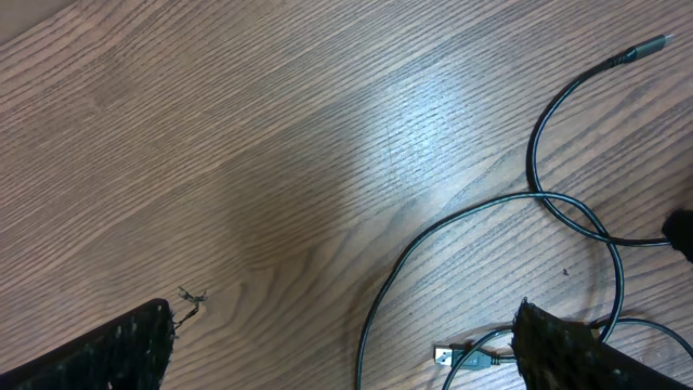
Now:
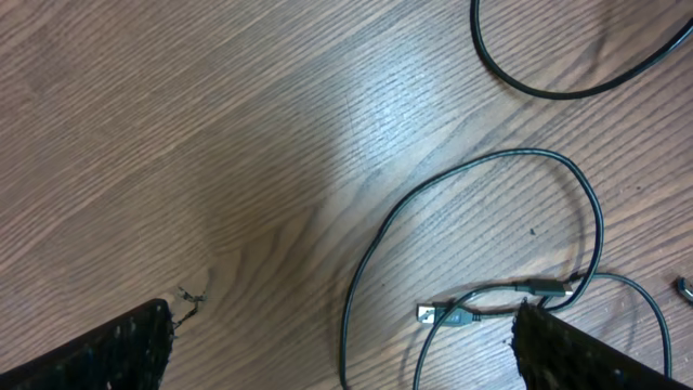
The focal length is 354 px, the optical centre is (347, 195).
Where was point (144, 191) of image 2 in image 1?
[187, 204]
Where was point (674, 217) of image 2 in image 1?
out of view
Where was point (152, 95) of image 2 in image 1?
[203, 115]
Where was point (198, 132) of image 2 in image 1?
[243, 152]
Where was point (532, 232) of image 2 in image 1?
[565, 272]
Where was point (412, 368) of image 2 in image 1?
out of view
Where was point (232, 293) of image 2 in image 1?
[262, 309]
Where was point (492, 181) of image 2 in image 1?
[526, 218]
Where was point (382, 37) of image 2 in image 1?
[426, 72]
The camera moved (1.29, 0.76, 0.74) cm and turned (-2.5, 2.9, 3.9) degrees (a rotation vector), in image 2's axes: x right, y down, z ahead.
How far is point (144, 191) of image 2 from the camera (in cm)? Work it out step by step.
Match in image 1: (187, 204)
Lens distortion: small
With the camera's turn undone = (187, 204) rotated by (2.5, -2.9, -3.9) degrees = (166, 200)
Parallax in x = 166 - 144 = 22 px
Pixels from centre = 166 - 347 = -181 px
Depth = (focal length * move right - pixels from centre * move ahead) / parallax = (354 * 1.29 - (-181) * 0.74) / 22 = (456.66 - (-133.94)) / 22 = 590.6 / 22 = 26.8 cm
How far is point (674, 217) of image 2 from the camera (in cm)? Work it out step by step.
Match in image 1: out of view, so can't triangulate
Depth ≈ 26.0 cm
